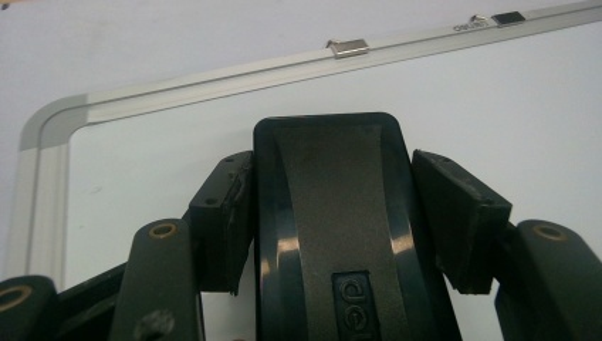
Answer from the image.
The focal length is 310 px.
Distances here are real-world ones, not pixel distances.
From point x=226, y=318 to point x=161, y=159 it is 6.9 cm.
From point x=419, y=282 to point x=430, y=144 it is 8.5 cm.
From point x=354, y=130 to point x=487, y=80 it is 11.3 cm.
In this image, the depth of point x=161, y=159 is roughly 12.9 cm.
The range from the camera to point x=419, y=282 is 7.2 cm.
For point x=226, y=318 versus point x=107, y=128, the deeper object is point x=107, y=128.
